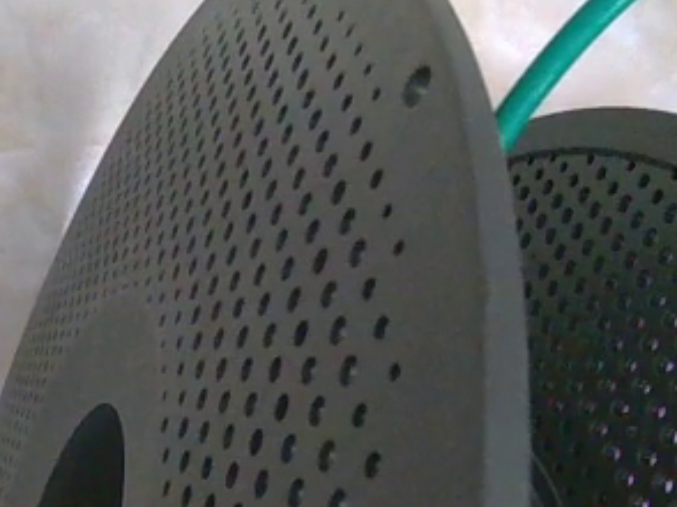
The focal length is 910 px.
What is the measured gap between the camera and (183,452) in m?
0.096

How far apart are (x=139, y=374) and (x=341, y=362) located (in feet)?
0.154

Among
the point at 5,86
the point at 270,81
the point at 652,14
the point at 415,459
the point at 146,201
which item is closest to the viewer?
the point at 415,459

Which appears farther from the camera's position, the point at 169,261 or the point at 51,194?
the point at 51,194

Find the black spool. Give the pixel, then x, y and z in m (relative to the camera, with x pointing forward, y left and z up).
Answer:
[302,309], at (0.086, 0.003, -0.005)

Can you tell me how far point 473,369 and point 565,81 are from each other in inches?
8.94

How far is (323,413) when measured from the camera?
0.076 meters

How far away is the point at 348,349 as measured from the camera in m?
0.077

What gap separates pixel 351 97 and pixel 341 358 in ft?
0.102

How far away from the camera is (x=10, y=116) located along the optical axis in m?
0.213

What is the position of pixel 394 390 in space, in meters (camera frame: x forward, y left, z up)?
(0.069, -0.004, -0.010)

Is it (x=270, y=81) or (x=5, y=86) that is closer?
(x=270, y=81)

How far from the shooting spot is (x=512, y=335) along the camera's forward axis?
2.51 inches

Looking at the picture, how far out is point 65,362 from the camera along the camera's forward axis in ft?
0.488

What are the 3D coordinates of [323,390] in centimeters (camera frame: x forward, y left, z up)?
(7.8, 0.1, -1.2)

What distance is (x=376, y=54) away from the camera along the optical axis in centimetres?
9.4

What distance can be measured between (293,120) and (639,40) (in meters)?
0.209

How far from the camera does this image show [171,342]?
110mm
